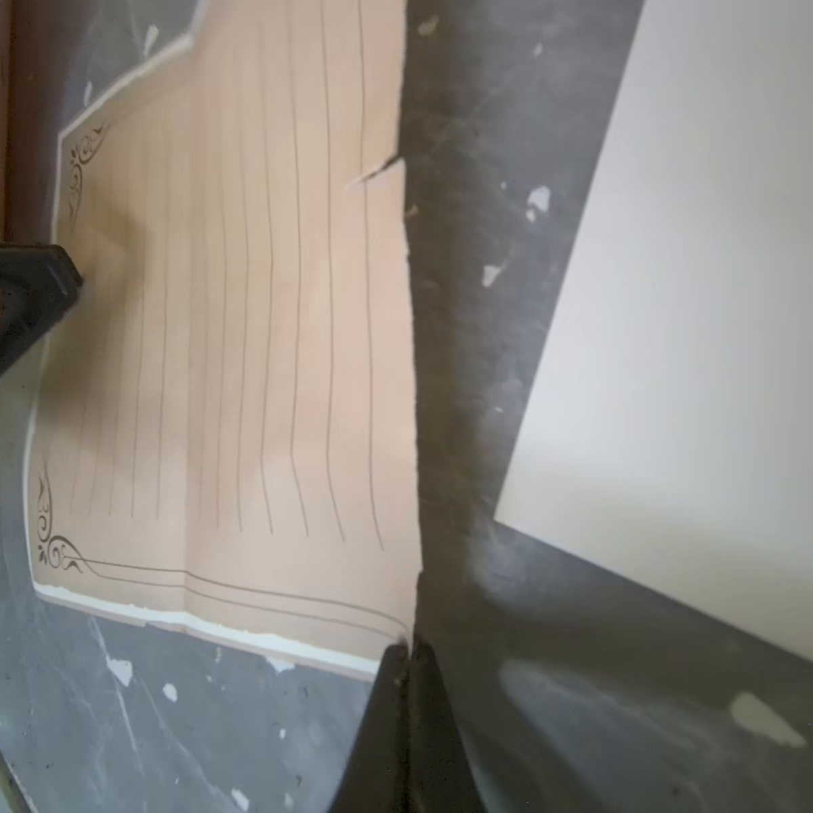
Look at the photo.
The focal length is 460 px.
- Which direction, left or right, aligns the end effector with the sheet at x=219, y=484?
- Left
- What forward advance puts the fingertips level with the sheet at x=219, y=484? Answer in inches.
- 1.8 inches
